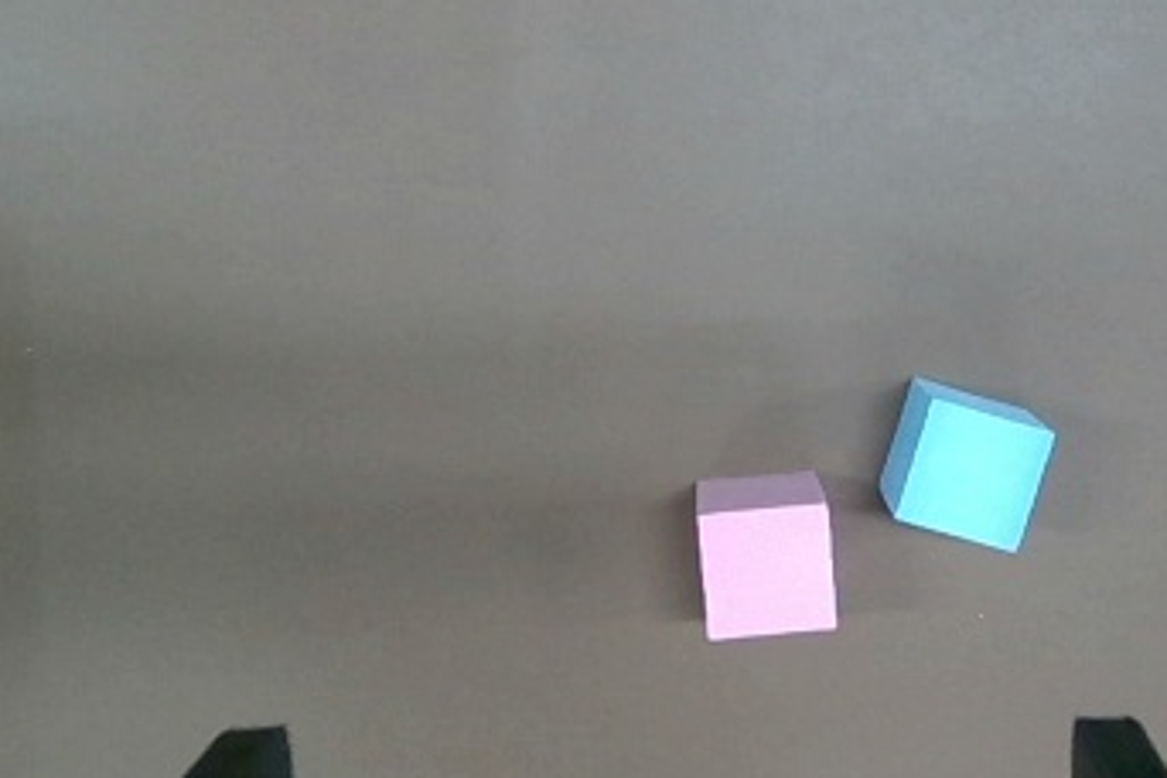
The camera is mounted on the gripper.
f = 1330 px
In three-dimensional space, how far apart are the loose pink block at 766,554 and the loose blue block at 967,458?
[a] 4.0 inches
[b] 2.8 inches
a

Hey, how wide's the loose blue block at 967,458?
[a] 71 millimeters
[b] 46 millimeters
a

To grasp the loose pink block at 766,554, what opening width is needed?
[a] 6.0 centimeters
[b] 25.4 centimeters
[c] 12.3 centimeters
a

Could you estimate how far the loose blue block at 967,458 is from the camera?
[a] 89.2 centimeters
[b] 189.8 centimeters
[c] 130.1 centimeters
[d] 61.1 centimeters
d

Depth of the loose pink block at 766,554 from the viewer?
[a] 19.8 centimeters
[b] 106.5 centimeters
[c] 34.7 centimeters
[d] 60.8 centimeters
d

